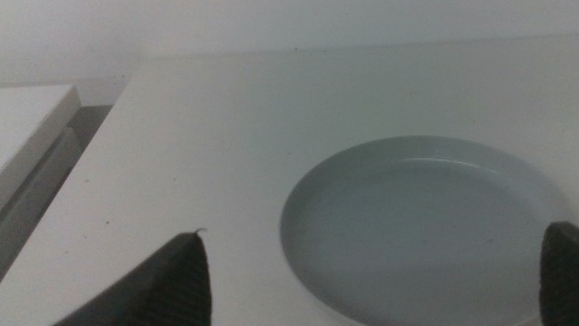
Please say if the grey-blue bowl at pixel <423, 231> is on the left or right of the tool. Tell me briefly. -> Right, no doubt.
The grey-blue bowl at pixel <423, 231> — how far ahead of the fingertips along the approach axis? Give it in centimetres. Round it. Tell me briefly. -> Roughly 21 centimeters ahead of the tips.
